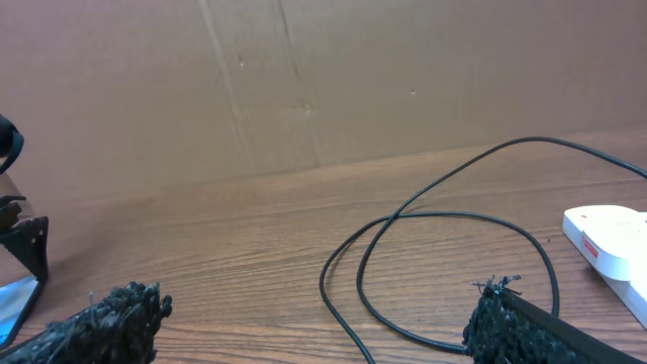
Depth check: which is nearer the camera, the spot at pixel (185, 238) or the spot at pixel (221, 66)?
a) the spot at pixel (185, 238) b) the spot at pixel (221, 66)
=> a) the spot at pixel (185, 238)
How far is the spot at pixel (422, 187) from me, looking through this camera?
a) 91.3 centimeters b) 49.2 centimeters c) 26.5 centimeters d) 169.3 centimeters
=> b) 49.2 centimeters
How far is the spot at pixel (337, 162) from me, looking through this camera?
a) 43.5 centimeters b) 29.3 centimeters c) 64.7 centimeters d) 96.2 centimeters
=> c) 64.7 centimeters
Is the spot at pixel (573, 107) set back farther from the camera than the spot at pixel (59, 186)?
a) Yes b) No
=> b) No
